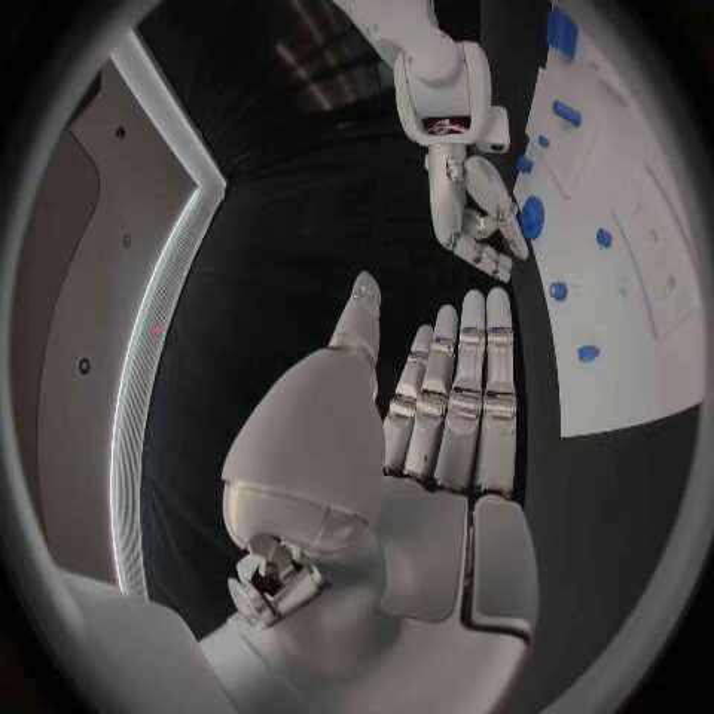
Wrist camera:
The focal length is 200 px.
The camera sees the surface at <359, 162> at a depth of 44.9 in.
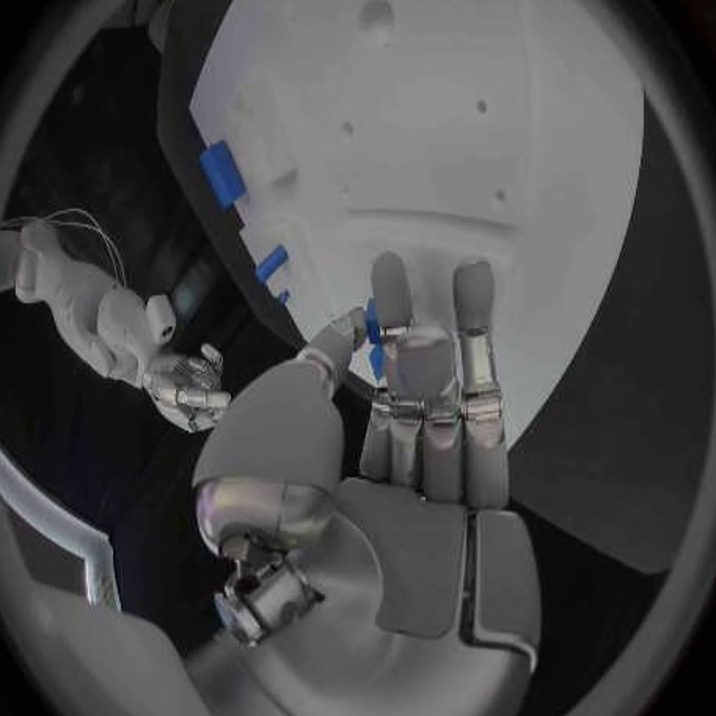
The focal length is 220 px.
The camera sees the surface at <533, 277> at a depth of 3.4 in.
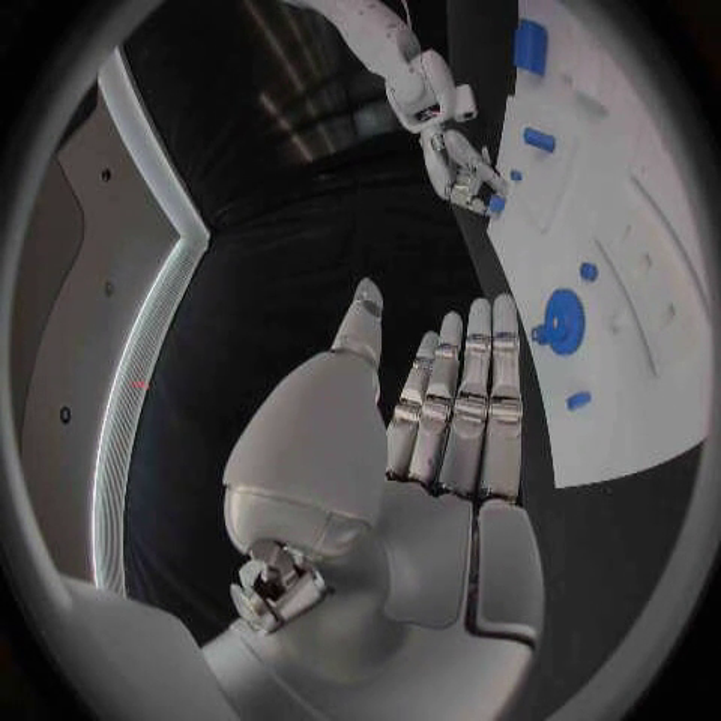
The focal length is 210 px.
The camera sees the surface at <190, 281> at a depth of 48.4 in.
